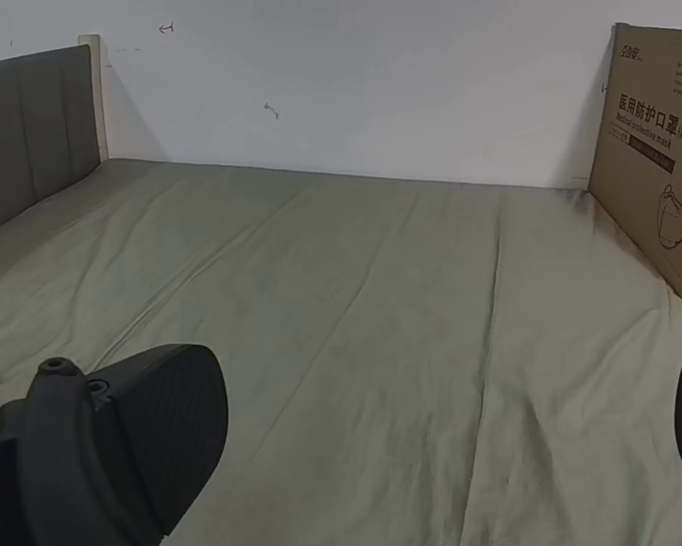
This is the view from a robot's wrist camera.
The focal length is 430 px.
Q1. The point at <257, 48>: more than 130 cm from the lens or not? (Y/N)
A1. N

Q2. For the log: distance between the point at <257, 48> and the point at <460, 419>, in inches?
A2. 38.7 in

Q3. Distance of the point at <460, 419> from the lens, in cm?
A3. 48.3 cm

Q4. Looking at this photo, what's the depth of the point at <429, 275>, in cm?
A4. 73.6 cm

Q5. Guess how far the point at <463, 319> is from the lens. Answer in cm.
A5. 63.3 cm

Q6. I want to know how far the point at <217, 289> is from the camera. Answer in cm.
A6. 70.1 cm

